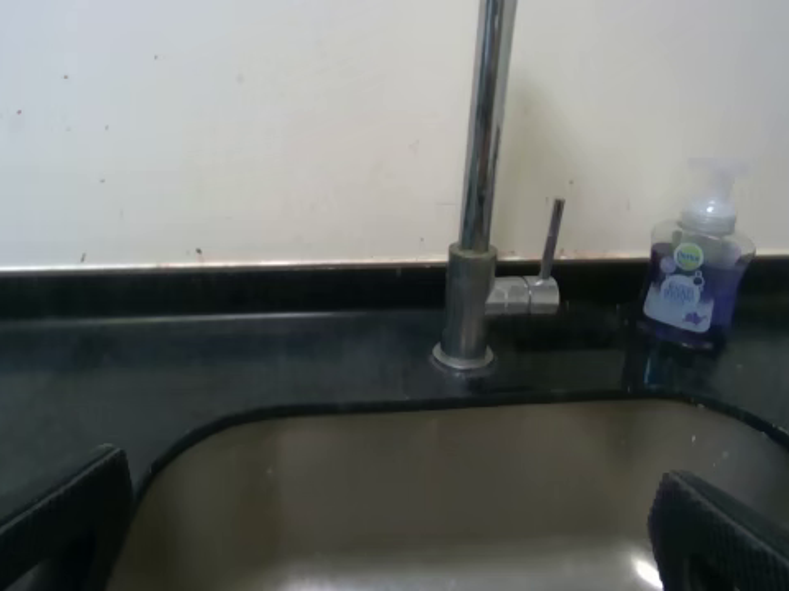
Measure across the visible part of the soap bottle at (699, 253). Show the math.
Physical size ~ 15.8 cm
Endpoints: (671, 340), (730, 162)
Size in the image = sqrt((730 - 671)**2 + (340 - 162)**2) = 188 px
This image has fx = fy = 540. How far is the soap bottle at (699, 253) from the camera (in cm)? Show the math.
Depth = focal length * physical size / size in the image = 540 * 15.8 / 188 = 45.4 cm
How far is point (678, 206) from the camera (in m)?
0.52
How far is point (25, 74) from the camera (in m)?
0.40
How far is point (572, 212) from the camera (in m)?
0.51
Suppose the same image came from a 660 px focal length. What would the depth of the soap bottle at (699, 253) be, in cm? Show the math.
Depth = focal length * physical size / size in the image = 660 * 15.8 / 188 = 55.5 cm
